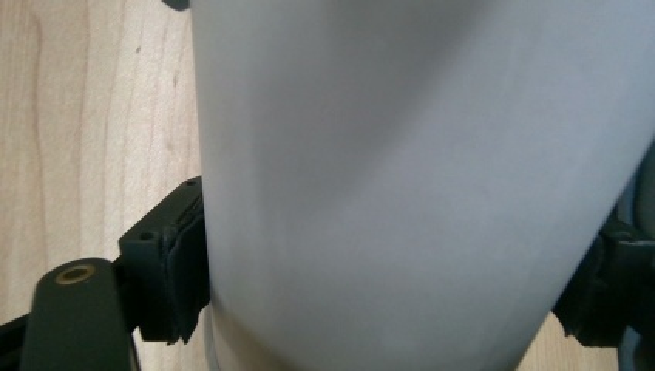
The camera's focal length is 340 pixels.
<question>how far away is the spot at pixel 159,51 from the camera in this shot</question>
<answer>Roughly 12.8 centimeters</answer>
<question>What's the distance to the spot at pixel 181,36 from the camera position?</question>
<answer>Roughly 13.0 centimeters</answer>
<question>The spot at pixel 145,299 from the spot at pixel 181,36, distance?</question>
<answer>Roughly 10.7 centimeters</answer>
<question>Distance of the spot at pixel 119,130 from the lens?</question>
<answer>Roughly 12.3 centimeters</answer>
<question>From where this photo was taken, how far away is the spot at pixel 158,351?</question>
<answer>Roughly 12.0 centimeters</answer>
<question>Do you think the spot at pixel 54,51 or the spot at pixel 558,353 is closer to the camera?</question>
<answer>The spot at pixel 54,51</answer>
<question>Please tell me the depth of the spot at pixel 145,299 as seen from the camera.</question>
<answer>Roughly 6.3 centimeters</answer>
